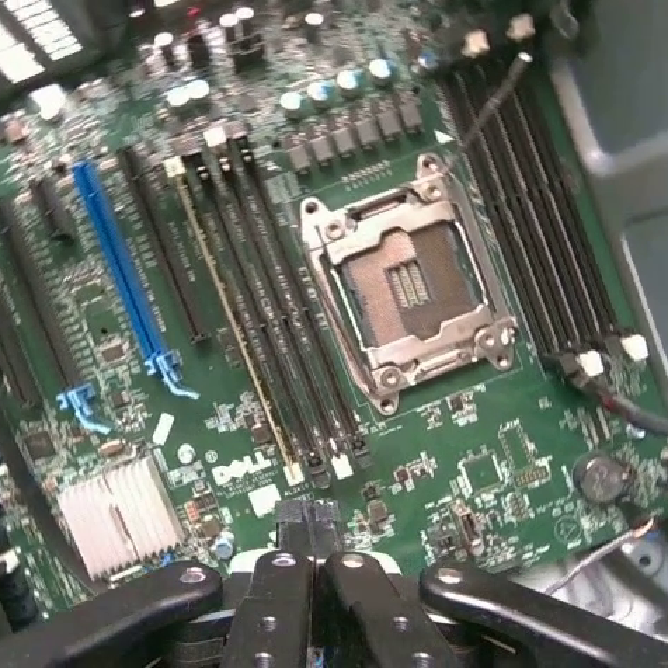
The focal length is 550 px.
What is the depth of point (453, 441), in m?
0.252
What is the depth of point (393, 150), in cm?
24.7
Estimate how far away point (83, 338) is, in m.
0.251
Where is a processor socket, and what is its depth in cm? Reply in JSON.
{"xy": [410, 282], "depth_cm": 24.8}
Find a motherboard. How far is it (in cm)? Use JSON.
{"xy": [500, 442], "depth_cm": 25.2}
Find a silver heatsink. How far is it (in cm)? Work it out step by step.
Pixel: (119, 507)
Opposite edges: (73, 536), (165, 498)
Size in pixels = √((165 − 73)² + (536 − 498)²) = 100 px
Real size ≈ 4.5 cm
Depth = focal length × real size / size in pixels = 550 × 4.5 / 100 = 24.8 cm
